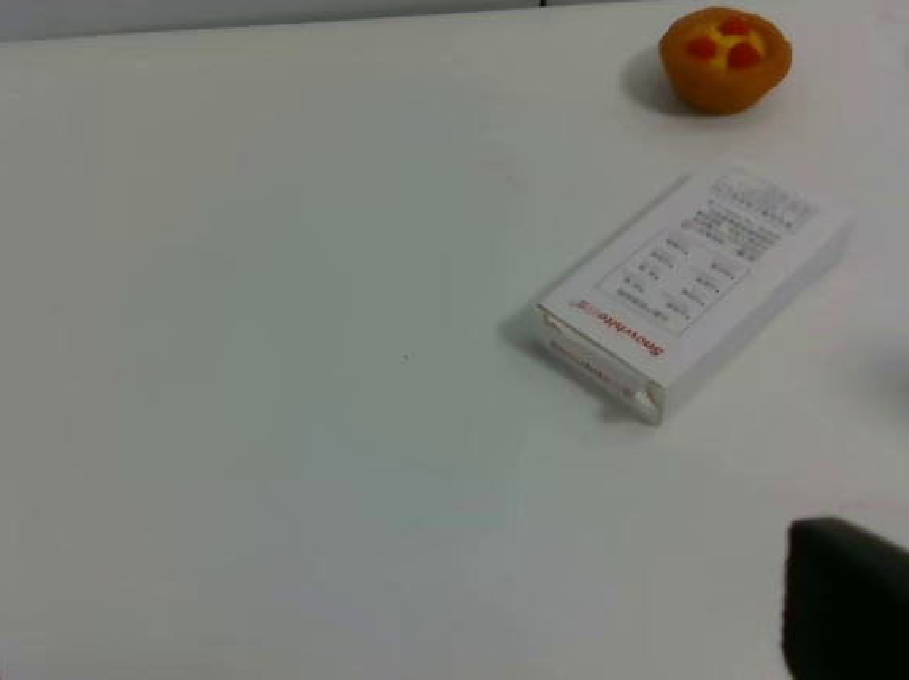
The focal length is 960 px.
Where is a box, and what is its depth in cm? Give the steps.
Pixel: (695, 290)
Edges: (636, 217), (747, 340)
Size in the image = √((747 − 636)² + (340 − 217)²) = 166 px
Physical size ≈ 8.2 cm
Distance = focal length × physical size / size in the image = 960 × 8.2 / 166 = 47.4 cm
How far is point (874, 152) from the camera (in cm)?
56.4
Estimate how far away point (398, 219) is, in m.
0.554
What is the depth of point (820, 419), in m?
0.447
